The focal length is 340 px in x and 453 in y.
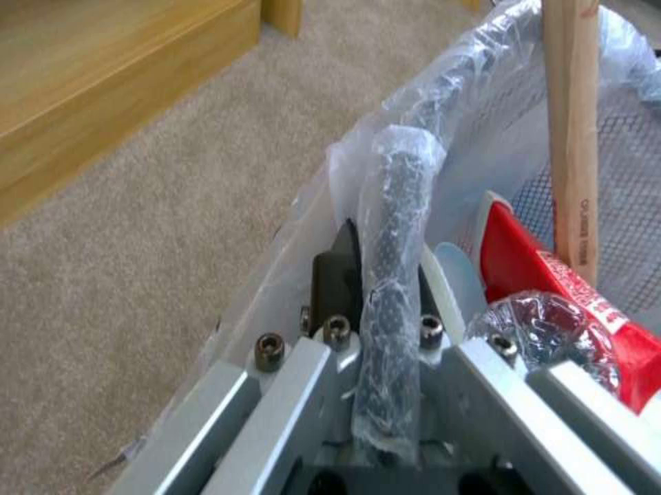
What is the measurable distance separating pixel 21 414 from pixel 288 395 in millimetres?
420

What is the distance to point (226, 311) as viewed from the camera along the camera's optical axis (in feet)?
1.46

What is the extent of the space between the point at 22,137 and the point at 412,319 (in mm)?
519

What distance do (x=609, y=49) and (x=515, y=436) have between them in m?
0.14

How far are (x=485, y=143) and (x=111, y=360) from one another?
420 millimetres

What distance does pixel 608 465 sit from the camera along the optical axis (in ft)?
0.23

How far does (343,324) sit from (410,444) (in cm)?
2.9

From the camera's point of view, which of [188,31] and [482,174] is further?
[188,31]

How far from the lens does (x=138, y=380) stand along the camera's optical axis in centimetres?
38.4

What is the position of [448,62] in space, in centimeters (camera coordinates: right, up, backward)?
(4.3, 5.1, -12.4)

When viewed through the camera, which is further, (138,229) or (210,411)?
(138,229)

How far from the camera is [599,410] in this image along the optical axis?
72mm

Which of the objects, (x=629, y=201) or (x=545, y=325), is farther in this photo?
(x=629, y=201)

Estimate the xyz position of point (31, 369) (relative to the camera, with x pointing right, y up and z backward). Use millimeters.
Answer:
(-327, -100, -364)

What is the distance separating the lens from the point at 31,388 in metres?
0.36

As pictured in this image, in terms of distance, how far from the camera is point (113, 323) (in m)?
0.41

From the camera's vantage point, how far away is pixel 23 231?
0.43m

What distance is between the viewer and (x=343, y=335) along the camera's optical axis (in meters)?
0.09

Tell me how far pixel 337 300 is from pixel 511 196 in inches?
5.13

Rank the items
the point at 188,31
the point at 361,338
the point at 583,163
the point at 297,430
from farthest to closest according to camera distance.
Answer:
the point at 188,31 > the point at 583,163 > the point at 361,338 > the point at 297,430

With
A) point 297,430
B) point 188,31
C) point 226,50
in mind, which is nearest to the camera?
point 297,430

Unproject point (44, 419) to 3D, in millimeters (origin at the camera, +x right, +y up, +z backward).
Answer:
(-297, -133, -346)

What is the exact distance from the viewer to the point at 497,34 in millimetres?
126
